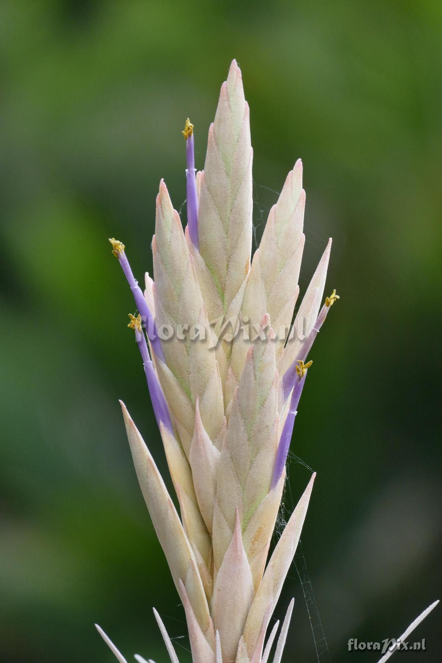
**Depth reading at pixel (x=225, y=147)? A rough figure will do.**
Pixel (x=225, y=147) sits about 7 inches away.

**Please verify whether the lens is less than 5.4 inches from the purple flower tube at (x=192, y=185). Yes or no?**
no

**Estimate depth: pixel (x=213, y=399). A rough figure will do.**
It's roughly 8 inches from the lens.

